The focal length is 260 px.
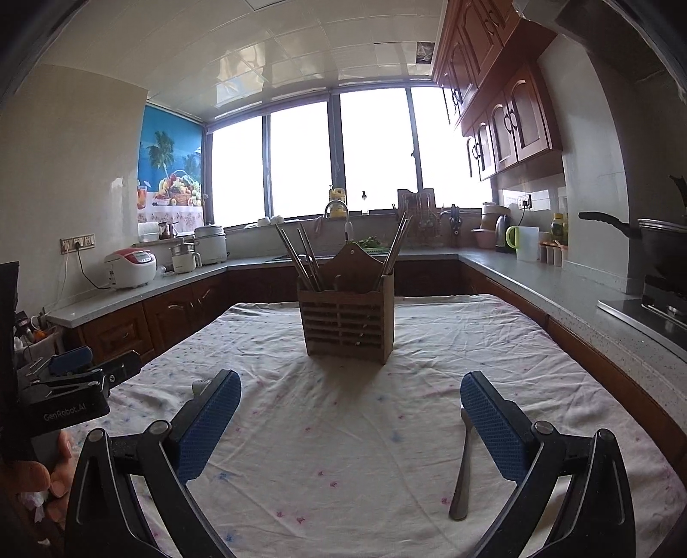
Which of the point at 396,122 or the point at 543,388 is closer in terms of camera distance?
the point at 543,388

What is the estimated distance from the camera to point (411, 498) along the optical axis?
0.165 meters

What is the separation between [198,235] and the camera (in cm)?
176.4

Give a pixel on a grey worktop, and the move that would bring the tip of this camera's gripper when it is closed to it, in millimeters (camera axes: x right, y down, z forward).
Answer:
[558,292], offset (512, -42, 369)

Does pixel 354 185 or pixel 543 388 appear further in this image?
pixel 354 185

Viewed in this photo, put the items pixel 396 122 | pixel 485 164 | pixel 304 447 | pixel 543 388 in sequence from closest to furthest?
1. pixel 304 447
2. pixel 543 388
3. pixel 485 164
4. pixel 396 122

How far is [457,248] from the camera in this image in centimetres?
157.7

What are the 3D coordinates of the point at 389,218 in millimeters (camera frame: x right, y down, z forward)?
(296, -557, 1863)

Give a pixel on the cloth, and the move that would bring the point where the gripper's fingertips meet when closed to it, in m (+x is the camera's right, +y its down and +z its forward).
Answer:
[344,429], offset (-0.007, 0.111, 0.133)

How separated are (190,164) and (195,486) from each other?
2.617 metres

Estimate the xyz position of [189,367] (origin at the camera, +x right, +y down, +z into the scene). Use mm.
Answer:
(-287, 131, 401)

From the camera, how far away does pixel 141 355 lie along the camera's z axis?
89.4cm

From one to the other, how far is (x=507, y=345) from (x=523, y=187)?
1532mm

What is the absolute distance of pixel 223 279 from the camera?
1.571 metres

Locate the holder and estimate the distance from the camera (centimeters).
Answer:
(346, 320), 40.9 centimeters

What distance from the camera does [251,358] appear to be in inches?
17.32

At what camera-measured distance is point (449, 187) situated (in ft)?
6.274

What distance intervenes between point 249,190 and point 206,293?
1258mm

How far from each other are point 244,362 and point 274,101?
2.505m

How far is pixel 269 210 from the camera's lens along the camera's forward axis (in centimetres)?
221.9
